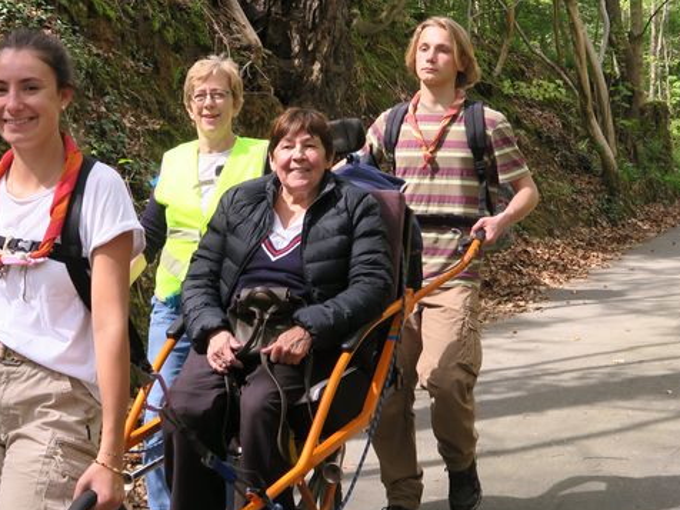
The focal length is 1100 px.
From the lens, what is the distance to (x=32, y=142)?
3226mm

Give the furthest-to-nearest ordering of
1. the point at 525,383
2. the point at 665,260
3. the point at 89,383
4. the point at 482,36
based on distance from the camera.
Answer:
1. the point at 482,36
2. the point at 665,260
3. the point at 525,383
4. the point at 89,383

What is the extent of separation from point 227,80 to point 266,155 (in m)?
0.42

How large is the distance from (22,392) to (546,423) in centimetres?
497

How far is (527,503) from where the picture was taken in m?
6.04

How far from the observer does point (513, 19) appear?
1851 centimetres

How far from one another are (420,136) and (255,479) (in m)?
2.39

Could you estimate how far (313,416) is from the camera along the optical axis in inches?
165

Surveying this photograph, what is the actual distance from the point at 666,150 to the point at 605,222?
6.96 meters

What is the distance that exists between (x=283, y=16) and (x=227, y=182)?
22.6ft

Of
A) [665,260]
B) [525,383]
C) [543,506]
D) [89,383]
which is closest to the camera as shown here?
[89,383]

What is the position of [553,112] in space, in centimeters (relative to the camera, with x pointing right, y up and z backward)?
(409, 274, -2117)

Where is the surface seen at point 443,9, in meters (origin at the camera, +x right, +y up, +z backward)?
(2.21, 5.25, -23.44)

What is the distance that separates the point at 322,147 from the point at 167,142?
5.62 metres

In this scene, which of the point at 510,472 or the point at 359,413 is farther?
the point at 510,472

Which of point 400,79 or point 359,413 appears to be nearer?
point 359,413

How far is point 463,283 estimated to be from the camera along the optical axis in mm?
5602

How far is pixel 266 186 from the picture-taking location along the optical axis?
4581mm

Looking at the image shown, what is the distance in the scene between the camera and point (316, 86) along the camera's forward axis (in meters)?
11.6

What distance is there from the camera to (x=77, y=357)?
127 inches

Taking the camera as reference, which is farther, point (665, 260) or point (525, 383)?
point (665, 260)

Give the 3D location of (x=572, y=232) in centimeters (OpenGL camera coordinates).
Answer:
(342, 34, -1634)

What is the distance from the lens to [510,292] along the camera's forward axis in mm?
12232
